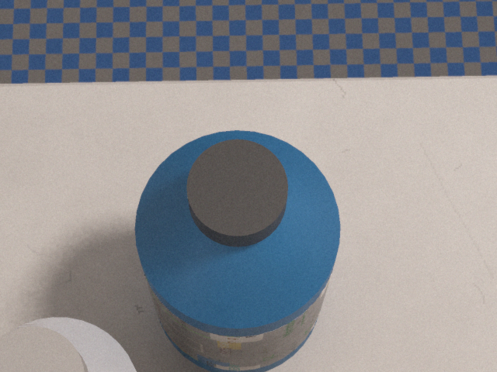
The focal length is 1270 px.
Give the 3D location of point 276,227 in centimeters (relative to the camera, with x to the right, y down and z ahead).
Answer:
(0.9, 1.3, 38.3)

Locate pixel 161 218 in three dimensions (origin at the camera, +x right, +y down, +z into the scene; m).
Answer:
(-0.028, 0.011, 0.404)

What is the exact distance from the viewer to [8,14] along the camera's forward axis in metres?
1.455

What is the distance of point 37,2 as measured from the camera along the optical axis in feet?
4.787

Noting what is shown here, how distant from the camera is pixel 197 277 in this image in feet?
1.306

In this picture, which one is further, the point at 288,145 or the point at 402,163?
the point at 402,163

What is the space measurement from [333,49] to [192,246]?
107.2cm

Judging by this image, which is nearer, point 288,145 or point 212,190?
point 212,190

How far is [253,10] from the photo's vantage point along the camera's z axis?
1458 mm

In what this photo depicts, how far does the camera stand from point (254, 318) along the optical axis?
0.405 metres

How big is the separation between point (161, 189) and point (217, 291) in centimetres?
3.9

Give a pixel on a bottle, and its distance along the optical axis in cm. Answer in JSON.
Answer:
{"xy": [238, 249], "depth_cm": 38.7}

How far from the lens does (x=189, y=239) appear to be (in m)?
0.393

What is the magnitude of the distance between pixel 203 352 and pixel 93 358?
0.094 meters

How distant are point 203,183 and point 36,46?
1.105 meters

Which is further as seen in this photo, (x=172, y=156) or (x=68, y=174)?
(x=68, y=174)

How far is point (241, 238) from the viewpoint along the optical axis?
0.372 m

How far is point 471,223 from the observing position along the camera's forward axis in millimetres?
526
